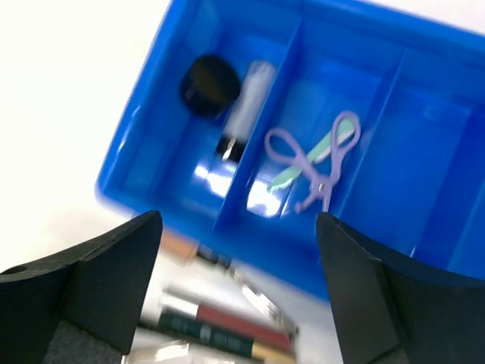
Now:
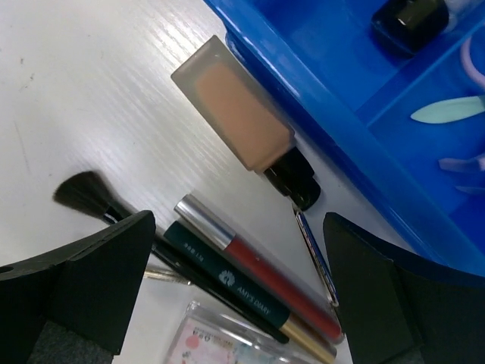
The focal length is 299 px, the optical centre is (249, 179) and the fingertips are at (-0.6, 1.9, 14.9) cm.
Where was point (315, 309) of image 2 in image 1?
[268, 332]
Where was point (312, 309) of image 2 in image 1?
[267, 332]
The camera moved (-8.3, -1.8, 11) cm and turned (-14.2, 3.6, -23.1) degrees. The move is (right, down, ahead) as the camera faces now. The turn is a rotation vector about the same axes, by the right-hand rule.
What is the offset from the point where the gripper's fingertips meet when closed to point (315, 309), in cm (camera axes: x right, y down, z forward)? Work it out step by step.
Match in image 1: (268, 332)
Lens distortion: small
With the camera's turn undone = (268, 332) rotated by (14.2, -3.6, 23.1) degrees = (206, 242)
Shift in x = 206 - 315 = -109 px
Pixels from centre = 206 - 249 = -43 px
Depth = (focal length * move right - pixels from centre * move ahead) / shift = (299 * (-8.3) - (-43) * 11) / (-109) = (-2481.7 - (-473)) / (-109) = -2008.7 / (-109) = 18.4 cm
Right of the camera = (x - centre x) * depth / focal length = (315 - 249) * 18.4 / 299 = 4.1 cm
Down from the camera = (y - centre y) * depth / focal length = (309 - 179) * 18.4 / 299 = 8.0 cm
Offset = (right, down, depth) - fingertips = (4.1, 8.0, 18.4) - (-0.6, 1.9, 14.9) = (4.7, 6.1, 3.5) cm
If I closed now, would that point be between the fingertips? no
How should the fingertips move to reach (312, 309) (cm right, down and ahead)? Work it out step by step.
Match in image 1: (267, 332)
Lens distortion: small
With the camera's turn undone = (267, 332) rotated by (14.2, -3.6, 23.1) degrees = (205, 241)
Shift in x = 205 - 312 = -107 px
Pixels from centre = 205 - 249 = -44 px
Depth = (focal length * move right - pixels from centre * move ahead) / shift = (299 * (-8.3) - (-44) * 11) / (-107) = (-2481.7 - (-484)) / (-107) = -1997.7 / (-107) = 18.7 cm
Right of the camera = (x - centre x) * depth / focal length = (312 - 249) * 18.7 / 299 = 3.9 cm
Down from the camera = (y - centre y) * depth / focal length = (309 - 179) * 18.7 / 299 = 8.1 cm
Offset = (right, down, depth) - fingertips = (3.9, 8.1, 18.7) - (-0.6, 1.9, 14.9) = (4.5, 6.2, 3.8) cm
If I closed now, would that point be between the fingertips? no
